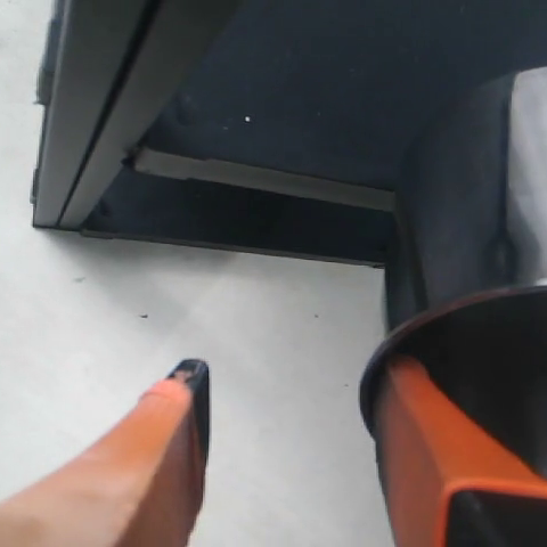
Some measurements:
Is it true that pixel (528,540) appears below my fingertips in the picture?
Yes
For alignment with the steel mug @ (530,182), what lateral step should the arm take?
Right 4.7 centimeters
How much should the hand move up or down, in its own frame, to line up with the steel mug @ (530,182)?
Up 4.5 centimeters
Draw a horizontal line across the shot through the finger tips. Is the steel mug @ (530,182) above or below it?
Above
